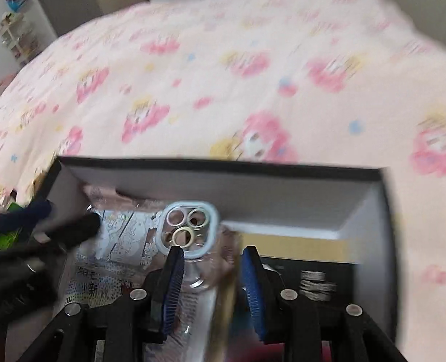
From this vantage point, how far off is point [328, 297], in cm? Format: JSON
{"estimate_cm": 14.3}
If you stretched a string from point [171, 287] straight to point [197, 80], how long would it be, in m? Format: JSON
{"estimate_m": 0.337}
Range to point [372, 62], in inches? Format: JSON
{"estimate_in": 9.1}
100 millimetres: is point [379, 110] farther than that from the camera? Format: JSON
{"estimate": true}
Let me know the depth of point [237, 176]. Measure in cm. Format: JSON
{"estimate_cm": 15.5}
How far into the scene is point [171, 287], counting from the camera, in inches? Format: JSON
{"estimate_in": 3.4}
